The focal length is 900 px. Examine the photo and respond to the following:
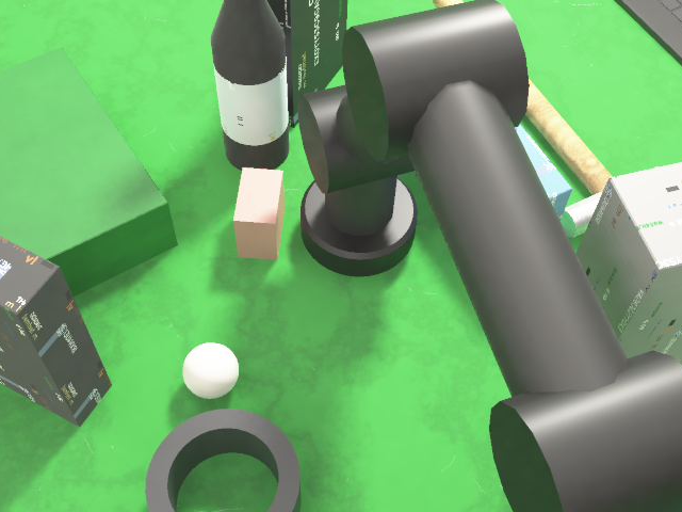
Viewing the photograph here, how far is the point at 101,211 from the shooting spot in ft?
2.38

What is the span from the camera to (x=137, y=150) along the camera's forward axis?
84.3 centimetres

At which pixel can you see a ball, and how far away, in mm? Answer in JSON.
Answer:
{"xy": [210, 370], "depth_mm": 677}

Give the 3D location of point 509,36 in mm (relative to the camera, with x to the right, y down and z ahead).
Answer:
(92, -119, 485)

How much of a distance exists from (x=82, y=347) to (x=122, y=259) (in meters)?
0.13

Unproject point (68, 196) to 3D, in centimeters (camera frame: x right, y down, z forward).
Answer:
(-21.9, -4.8, 73.4)

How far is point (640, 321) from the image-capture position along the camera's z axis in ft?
1.58

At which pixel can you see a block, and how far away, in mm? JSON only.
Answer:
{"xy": [259, 213], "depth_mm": 741}

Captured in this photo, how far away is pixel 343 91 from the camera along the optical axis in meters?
0.66

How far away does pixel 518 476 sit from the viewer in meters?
0.42

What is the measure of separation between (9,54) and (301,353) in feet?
1.45

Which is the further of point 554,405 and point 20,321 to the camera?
point 20,321

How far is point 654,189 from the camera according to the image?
1.509 ft

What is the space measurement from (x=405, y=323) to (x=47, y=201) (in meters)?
0.31

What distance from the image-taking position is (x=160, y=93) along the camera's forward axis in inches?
34.78

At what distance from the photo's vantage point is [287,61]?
2.599ft

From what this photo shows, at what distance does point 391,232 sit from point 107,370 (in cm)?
25.6

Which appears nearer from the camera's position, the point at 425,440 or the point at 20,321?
the point at 20,321

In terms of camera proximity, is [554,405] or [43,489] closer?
[554,405]
